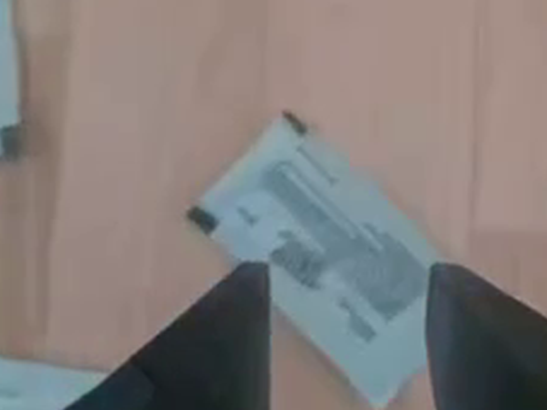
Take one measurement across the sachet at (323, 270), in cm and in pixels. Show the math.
True span ≈ 3.4 cm
Opposite edges: (281, 311), (392, 204)
Span in the image = √((392 - 281)² + (311 - 204)²) = 154 px
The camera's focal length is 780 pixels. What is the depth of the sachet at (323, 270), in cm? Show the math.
Depth = focal length · true span / span in the image = 780 · 3.4 / 154 = 17.2 cm
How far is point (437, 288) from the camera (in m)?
0.103
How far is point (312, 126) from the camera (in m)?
0.177
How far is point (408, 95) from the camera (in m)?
0.176
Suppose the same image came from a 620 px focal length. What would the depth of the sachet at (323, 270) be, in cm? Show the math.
Depth = focal length · true span / span in the image = 620 · 3.4 / 154 = 13.7 cm
